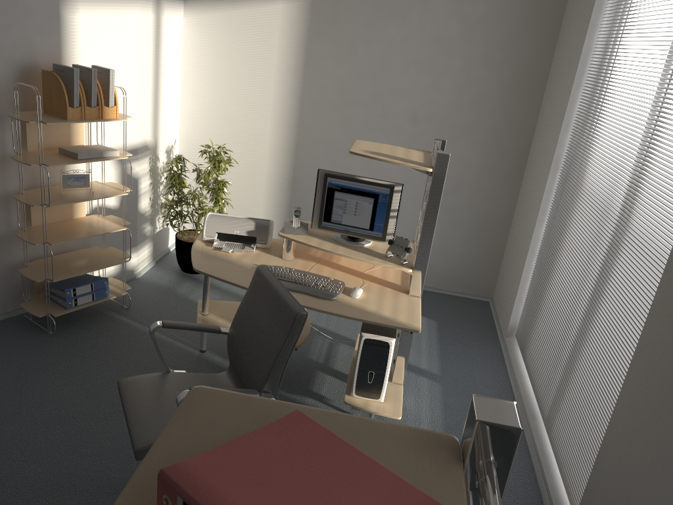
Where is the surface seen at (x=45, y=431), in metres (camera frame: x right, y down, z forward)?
(-1.48, 0.91, 2.97)

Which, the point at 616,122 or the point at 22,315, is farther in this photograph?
the point at 22,315

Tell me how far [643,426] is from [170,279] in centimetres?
369

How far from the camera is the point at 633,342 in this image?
2476 millimetres

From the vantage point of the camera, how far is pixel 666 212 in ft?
7.76

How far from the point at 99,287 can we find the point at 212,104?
191 cm

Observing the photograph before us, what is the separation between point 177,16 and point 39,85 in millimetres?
1471

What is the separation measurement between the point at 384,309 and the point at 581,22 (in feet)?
8.00

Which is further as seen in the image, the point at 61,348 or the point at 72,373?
the point at 61,348

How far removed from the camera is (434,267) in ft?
17.3

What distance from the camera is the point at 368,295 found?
3.28m

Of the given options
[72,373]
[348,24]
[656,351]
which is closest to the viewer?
[656,351]

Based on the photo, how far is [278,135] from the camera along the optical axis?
16.6 feet

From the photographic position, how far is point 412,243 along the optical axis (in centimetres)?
373

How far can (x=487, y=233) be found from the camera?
16.7 ft

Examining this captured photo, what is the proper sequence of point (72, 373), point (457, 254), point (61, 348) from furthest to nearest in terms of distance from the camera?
point (457, 254), point (61, 348), point (72, 373)

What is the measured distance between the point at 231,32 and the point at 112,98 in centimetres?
150

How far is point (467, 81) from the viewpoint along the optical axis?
469 cm

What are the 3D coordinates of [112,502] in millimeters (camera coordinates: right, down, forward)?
(-1005, 1117, 2610)

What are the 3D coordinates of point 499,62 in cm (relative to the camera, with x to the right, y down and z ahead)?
(129, -150, 461)

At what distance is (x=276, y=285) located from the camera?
2491 mm

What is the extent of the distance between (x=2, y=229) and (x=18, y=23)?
1267 mm
